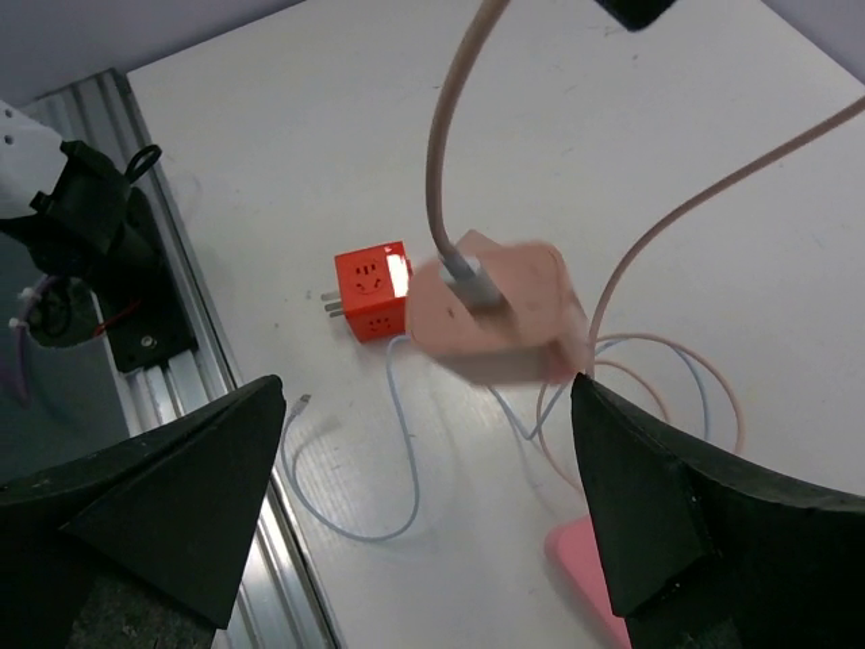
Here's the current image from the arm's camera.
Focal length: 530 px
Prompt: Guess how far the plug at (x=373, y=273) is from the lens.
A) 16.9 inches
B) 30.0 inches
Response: A

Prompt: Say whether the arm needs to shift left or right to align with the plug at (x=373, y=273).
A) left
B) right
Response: A

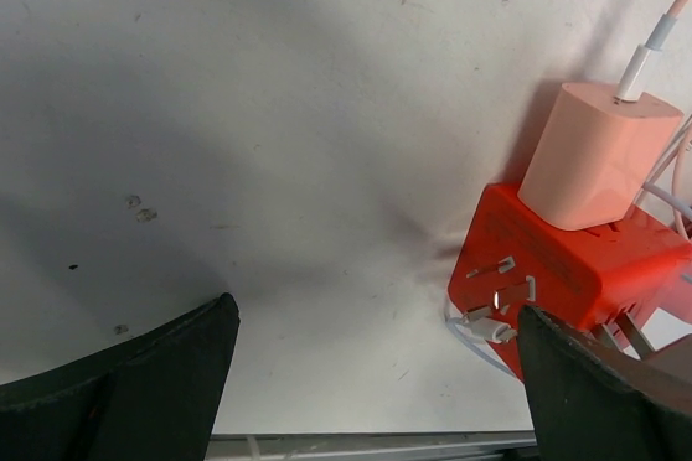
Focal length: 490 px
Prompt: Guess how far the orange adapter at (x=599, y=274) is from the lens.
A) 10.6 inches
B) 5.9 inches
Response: B

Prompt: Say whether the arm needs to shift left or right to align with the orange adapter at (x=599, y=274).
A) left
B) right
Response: B

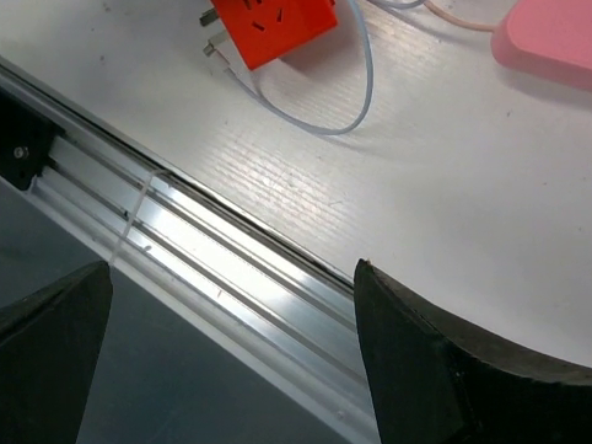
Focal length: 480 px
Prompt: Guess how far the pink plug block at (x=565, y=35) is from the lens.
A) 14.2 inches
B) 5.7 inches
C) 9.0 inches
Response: C

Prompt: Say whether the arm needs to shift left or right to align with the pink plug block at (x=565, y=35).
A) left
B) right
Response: B

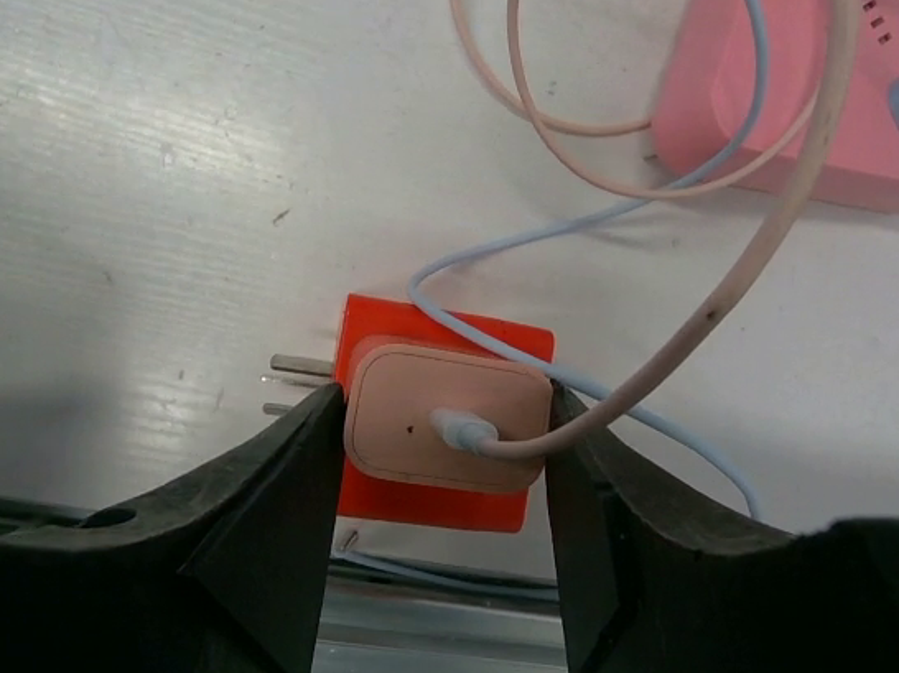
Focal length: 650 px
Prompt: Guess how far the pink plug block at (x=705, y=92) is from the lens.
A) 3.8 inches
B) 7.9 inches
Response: B

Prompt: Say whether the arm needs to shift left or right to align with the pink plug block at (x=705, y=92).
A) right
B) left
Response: A

